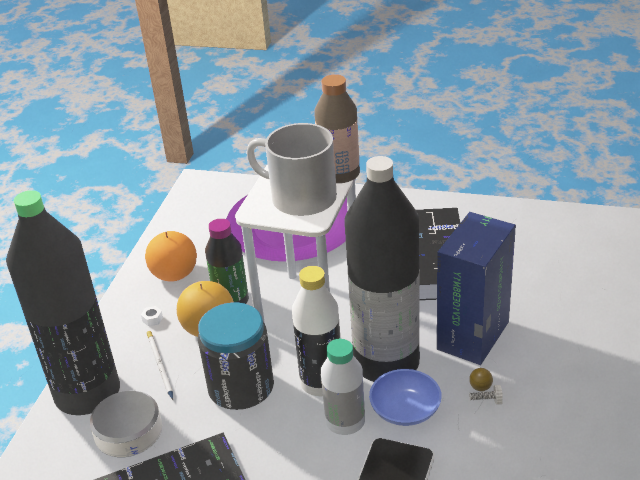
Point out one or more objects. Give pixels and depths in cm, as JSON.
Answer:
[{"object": "jar", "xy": [235, 356], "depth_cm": 116.3}]

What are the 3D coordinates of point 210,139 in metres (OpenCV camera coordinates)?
(-0.348, -0.319, 3.059)

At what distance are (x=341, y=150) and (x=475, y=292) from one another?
0.800 ft

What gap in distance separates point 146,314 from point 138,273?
0.108m

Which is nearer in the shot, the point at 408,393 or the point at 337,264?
the point at 408,393

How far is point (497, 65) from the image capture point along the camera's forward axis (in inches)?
130.62

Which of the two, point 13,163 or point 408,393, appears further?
point 13,163

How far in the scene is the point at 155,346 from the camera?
131.7 cm

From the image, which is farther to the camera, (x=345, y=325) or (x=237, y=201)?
(x=237, y=201)

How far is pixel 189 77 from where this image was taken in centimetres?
340.0

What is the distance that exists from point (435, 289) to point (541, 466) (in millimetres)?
318

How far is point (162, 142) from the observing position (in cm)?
306.4

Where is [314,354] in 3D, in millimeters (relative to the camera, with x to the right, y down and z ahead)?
(-7, 141, 1188)

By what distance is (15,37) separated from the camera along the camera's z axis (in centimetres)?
376.0

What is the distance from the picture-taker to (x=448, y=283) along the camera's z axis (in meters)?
1.203

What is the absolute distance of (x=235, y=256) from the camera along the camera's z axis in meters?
1.325

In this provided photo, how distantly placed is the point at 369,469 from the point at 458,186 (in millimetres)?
1725

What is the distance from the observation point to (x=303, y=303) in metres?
1.155
